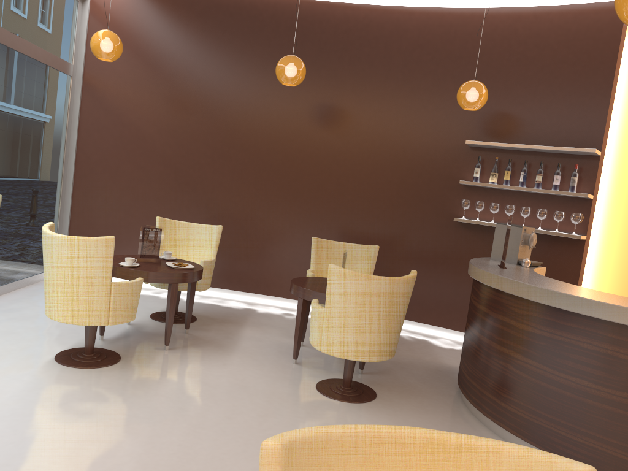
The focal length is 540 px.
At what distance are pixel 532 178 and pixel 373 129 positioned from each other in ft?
6.28

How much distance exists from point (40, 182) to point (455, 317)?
505cm

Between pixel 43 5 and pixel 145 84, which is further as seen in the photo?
pixel 145 84

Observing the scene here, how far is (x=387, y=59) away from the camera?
6.52 m

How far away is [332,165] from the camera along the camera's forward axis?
265 inches

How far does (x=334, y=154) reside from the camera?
6715 mm

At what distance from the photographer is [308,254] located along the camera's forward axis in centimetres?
685

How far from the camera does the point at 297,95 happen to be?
22.1 ft

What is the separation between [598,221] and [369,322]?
12.7ft

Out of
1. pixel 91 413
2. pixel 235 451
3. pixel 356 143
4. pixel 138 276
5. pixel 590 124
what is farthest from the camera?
pixel 356 143

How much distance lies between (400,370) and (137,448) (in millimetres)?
2619

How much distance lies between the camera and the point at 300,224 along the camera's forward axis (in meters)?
6.84

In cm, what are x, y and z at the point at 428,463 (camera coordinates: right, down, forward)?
(27, 55, 130)

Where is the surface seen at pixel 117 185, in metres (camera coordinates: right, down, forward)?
(-2.50, -0.64, 6.91)

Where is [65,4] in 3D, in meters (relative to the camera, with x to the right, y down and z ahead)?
(-2.87, -2.67, 6.28)

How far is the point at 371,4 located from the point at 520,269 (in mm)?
3838

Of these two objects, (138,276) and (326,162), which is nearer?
(138,276)

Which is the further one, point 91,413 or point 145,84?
point 145,84

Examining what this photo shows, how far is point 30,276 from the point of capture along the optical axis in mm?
6283

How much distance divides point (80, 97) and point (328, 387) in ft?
16.1

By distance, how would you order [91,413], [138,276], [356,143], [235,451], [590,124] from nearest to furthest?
[235,451] → [91,413] → [138,276] → [590,124] → [356,143]

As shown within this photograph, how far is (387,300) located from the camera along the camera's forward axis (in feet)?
12.6

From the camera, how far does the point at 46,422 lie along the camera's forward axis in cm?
313
